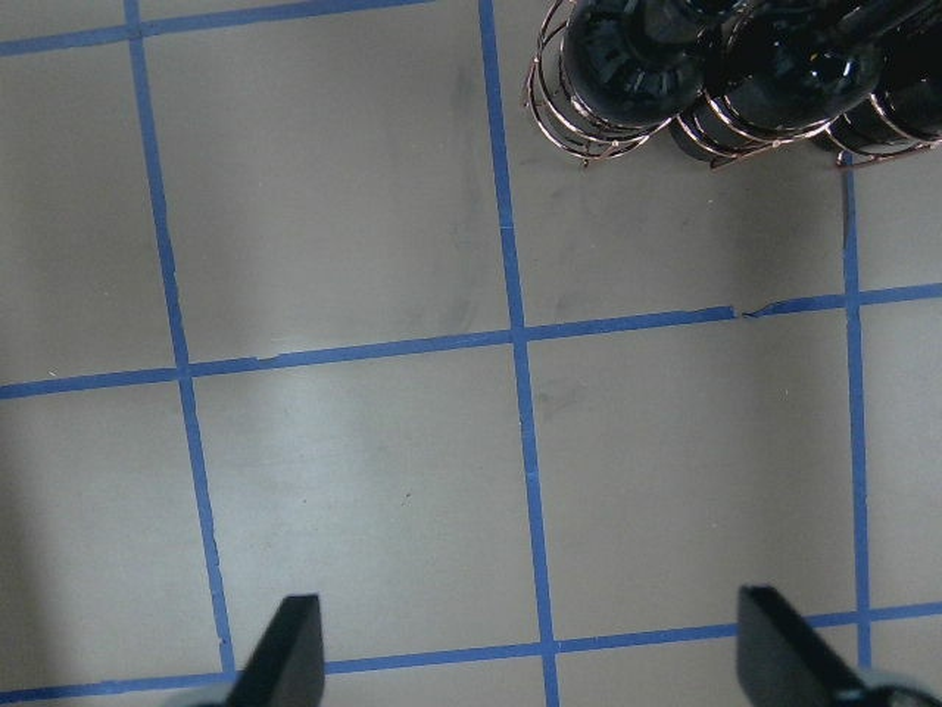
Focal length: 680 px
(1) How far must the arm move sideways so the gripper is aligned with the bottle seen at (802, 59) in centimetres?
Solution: For the fingers to line up with the bottle seen at (802, 59), the hand should shift 13.4 cm to the right.
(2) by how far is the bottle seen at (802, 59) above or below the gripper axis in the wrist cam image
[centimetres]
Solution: Aligning the fingers with the bottle seen at (802, 59), as seen in the wrist camera, takes a vertical move of 17.6 cm up.
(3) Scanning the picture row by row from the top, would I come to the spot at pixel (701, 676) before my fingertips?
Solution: No.
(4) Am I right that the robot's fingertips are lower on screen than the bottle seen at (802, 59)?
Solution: Yes.
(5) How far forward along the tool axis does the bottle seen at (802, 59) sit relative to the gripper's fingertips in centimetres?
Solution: Ignoring sideways offset, the bottle seen at (802, 59) is ahead of the fingertips along the approach axis by 15.8 cm.
